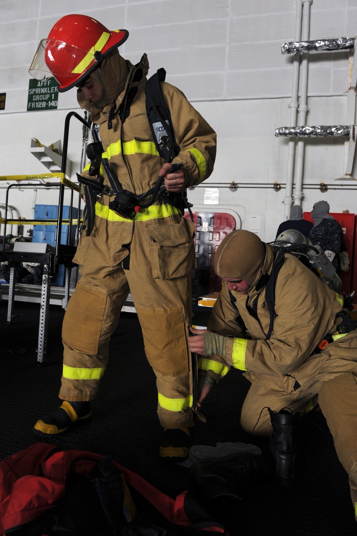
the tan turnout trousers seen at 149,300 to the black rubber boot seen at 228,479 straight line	0.74 m
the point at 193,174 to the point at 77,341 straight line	0.88 m
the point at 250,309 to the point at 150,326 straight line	0.45 m
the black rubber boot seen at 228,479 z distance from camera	1.70 m
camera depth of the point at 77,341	2.11 m
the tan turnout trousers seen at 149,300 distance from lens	2.01 m
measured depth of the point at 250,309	2.13 m
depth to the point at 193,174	1.97 m
